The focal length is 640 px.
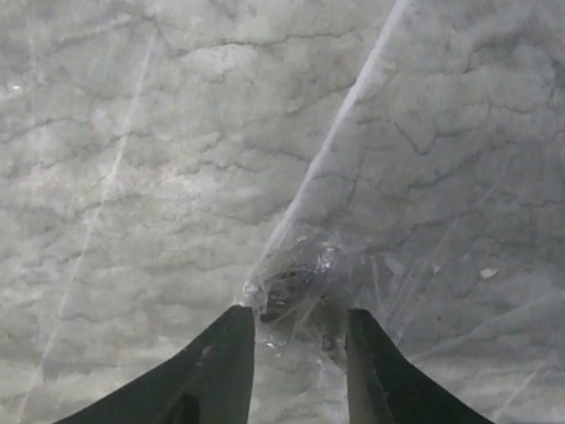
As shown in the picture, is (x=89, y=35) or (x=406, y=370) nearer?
(x=406, y=370)

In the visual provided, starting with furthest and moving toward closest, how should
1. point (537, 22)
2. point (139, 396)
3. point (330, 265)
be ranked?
point (330, 265) → point (537, 22) → point (139, 396)

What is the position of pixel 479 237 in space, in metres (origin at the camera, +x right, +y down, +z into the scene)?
(0.046, 0.006, 0.145)

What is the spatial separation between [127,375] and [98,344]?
0.012 meters

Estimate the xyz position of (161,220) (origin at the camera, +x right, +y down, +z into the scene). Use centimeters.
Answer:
(-2.8, 0.2, 15.2)

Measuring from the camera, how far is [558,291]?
0.486ft

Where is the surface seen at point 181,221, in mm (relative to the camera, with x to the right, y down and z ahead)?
(-23, 2, 151)

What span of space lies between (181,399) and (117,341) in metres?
0.083

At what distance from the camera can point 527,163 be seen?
13.8cm

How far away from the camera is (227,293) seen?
157mm

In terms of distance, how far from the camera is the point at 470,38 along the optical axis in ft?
0.424

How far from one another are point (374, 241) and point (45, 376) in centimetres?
9.6

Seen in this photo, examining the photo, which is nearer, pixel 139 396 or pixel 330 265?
pixel 139 396

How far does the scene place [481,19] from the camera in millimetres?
128

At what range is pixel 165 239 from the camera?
0.153 m

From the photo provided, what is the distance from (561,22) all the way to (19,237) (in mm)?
132

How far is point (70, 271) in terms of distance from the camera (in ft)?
0.522

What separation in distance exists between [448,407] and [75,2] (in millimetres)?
108

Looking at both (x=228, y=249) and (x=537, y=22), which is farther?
(x=228, y=249)

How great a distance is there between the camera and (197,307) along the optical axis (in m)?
0.159

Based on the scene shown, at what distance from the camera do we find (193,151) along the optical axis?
14.4cm

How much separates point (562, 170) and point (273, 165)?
64 millimetres

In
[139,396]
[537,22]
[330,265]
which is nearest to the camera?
[139,396]
